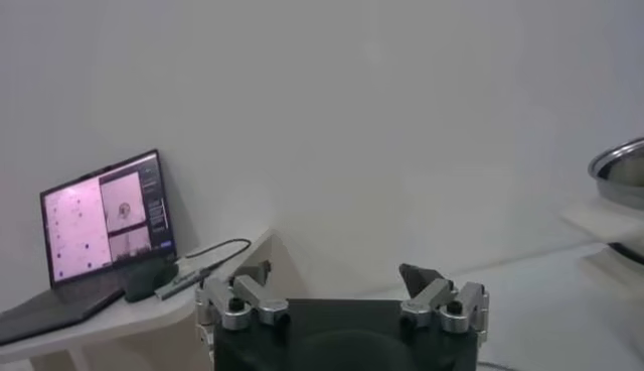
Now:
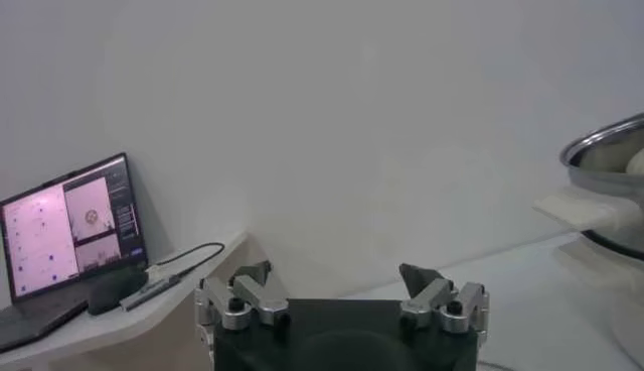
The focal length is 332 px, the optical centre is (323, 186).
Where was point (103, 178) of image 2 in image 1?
[136, 173]
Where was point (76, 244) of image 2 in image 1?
[110, 235]
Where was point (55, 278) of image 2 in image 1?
[90, 266]
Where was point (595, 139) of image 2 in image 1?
[625, 151]
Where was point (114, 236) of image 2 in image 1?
[145, 228]
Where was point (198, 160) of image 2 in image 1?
[226, 159]
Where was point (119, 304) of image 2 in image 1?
[154, 293]
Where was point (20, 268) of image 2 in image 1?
[59, 255]
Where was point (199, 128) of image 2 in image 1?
[228, 128]
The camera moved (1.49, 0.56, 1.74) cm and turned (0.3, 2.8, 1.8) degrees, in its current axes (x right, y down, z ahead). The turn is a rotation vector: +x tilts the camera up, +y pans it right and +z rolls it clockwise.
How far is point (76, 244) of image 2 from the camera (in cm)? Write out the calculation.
In image 1: (110, 235)
Lens distortion: small
With the camera's turn undone = (110, 235) rotated by (-0.3, -2.8, -1.8) degrees = (88, 246)
Parallax in x = 88 - 76 = 12 px
Pixels from centre = 88 - 323 = -235 px
Depth = (focal length * move right - pixels from centre * move ahead) / parallax = (332 * 1.49 - (-235) * 1.74) / 12 = (494.68 - (-408.9)) / 12 = 903.58 / 12 = 75.3 cm
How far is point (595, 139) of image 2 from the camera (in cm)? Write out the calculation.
In image 1: (625, 151)
Lens distortion: small
With the camera's turn undone = (625, 151) rotated by (-0.3, -2.8, -1.8) degrees = (595, 145)
Parallax in y = 145 - 139 = 6 px, too small to triangulate
Estimated depth: about 38.7 cm
